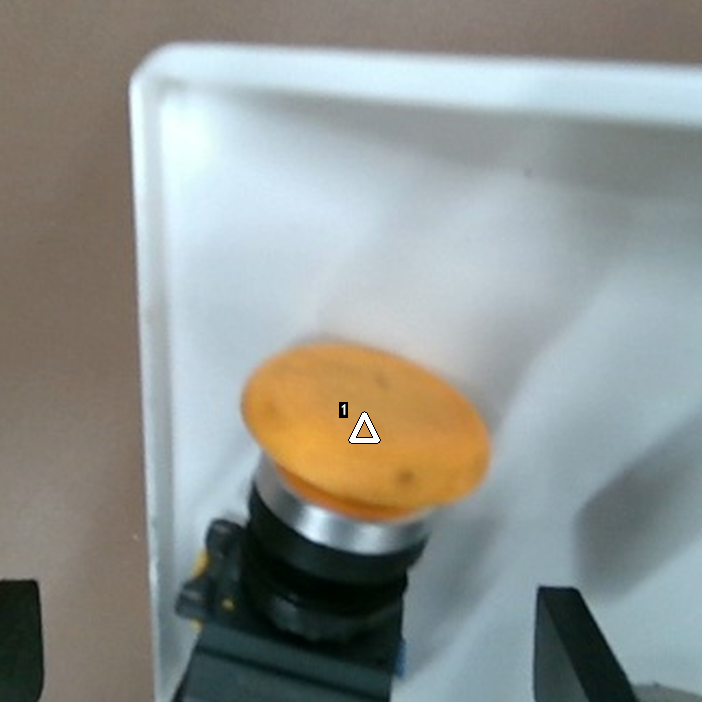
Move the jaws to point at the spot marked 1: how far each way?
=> 1.2 cm to the right, 4.6 cm up
